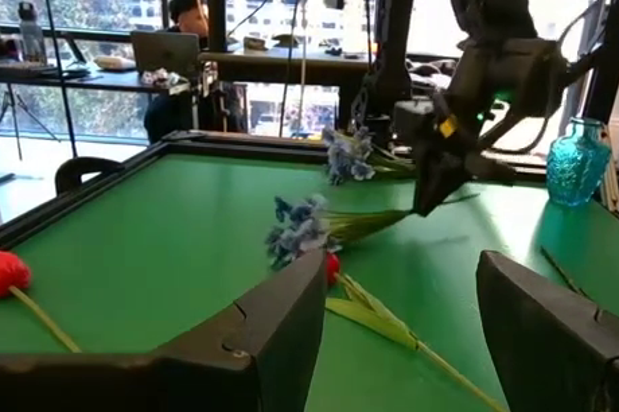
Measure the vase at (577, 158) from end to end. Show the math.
Physical size ≈ 13.5 cm
Edges: (561, 203), (592, 120)
Apparent size = sqrt((592 - 561)^2 + (203 - 120)^2) = 89 px
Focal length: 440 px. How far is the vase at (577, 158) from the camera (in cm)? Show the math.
Distance from the camera = focal length * physical size / apparent size = 440 * 13.5 / 89 = 66.7 cm
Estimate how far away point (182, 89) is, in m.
1.90
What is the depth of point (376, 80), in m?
0.70
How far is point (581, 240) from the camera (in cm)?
56.8
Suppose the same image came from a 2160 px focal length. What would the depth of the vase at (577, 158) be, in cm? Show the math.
Distance from the camera = focal length * physical size / apparent size = 2160 * 13.5 / 89 = 327.6 cm
